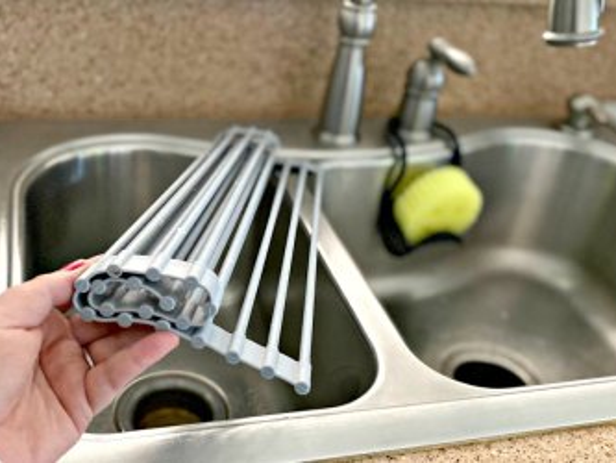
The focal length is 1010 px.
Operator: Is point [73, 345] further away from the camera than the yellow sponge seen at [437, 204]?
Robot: Nope.
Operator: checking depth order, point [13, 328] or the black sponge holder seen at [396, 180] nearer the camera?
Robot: Point [13, 328].
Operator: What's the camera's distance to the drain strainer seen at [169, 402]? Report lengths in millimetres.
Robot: 1064 millimetres.
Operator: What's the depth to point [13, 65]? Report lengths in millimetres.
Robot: 1135 millimetres.
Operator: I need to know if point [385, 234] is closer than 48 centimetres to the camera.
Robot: Nope.
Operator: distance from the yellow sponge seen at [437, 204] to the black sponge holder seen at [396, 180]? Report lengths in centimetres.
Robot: 6.0 centimetres.
